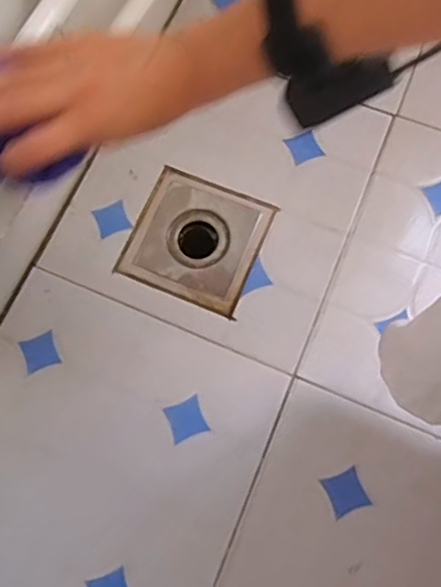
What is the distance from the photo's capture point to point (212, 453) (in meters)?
0.555

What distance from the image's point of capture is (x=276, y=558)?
0.531 meters

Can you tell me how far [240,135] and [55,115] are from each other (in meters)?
0.318

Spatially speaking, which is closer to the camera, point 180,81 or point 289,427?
point 180,81

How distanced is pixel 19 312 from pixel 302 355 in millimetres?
271

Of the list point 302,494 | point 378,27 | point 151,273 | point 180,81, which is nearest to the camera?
point 378,27

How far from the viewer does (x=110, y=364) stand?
576mm

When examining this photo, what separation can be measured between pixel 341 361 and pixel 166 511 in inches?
8.02

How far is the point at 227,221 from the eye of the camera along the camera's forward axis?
612mm

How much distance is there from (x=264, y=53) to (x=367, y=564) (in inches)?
16.34

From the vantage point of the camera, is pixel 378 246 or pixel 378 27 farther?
pixel 378 246

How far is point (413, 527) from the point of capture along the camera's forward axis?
534mm

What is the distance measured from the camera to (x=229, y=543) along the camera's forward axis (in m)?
0.539

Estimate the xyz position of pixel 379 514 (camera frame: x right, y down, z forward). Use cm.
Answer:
(13.3, 18.4, 53.6)

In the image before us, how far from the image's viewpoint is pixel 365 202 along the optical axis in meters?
0.616

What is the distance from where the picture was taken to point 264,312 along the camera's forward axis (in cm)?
58.4

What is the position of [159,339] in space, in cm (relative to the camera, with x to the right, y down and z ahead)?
(-5.8, 4.3, 57.8)

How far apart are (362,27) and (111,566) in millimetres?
455

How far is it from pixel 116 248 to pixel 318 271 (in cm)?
20.0

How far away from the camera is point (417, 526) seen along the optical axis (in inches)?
21.01

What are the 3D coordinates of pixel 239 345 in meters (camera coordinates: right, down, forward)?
(0.017, 0.047, 0.576)

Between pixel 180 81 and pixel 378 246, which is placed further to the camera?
pixel 378 246

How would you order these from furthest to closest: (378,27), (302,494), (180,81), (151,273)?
(151,273) > (302,494) > (180,81) > (378,27)
